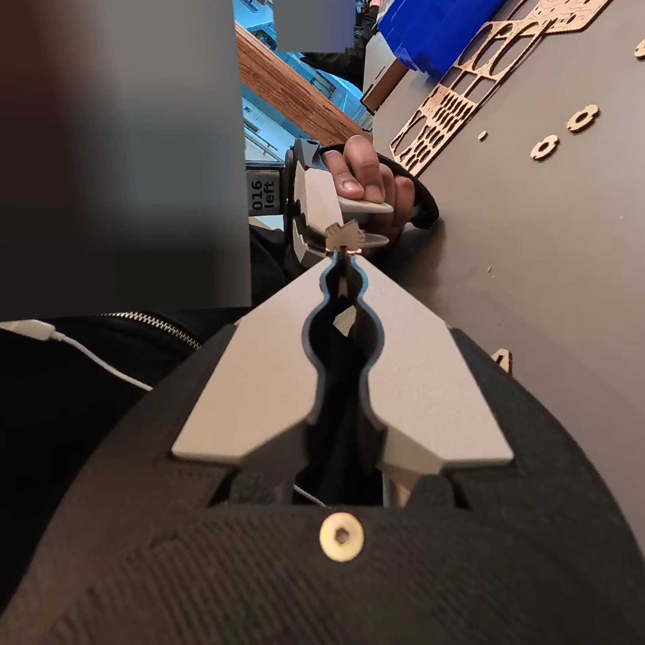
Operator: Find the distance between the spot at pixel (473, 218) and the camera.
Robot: 248 mm.
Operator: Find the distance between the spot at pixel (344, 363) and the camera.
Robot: 309 mm.
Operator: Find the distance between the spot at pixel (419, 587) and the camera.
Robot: 48 mm.
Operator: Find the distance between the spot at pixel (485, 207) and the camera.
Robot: 243 mm.
